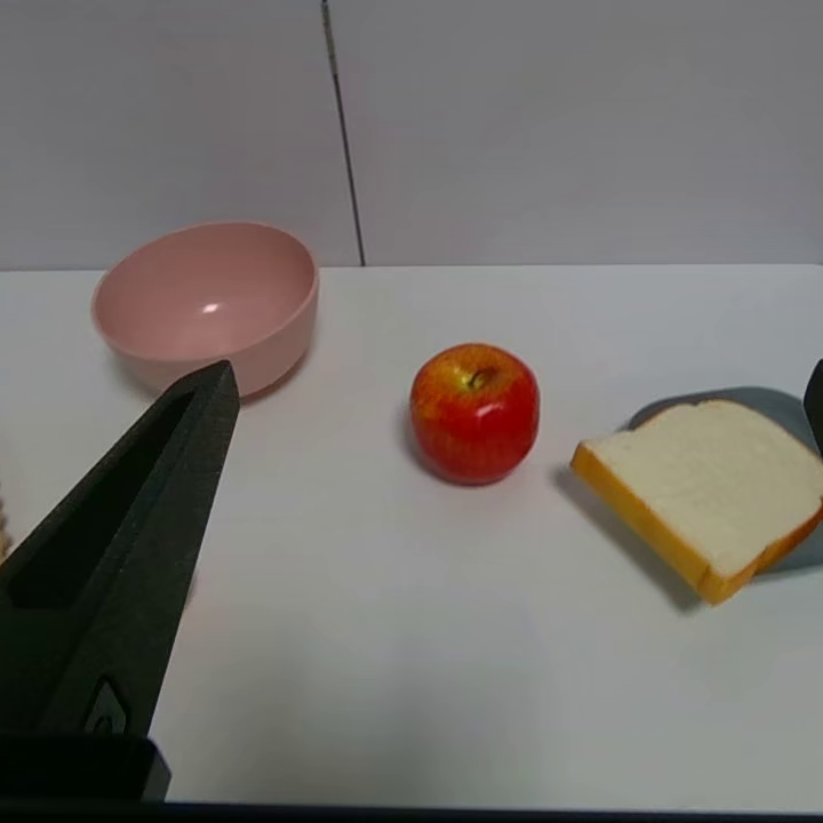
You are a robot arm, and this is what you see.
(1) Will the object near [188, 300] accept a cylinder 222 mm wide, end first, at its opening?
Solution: No
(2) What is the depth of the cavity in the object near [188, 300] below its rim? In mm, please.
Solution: 63 mm
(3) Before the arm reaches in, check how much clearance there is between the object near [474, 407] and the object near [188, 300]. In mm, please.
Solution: 99 mm
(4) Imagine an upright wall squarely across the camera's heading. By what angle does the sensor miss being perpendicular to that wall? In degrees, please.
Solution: 43 degrees
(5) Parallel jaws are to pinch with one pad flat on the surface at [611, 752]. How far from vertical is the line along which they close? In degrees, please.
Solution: 0 degrees
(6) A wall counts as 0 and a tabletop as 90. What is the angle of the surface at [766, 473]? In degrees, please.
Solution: 79 degrees
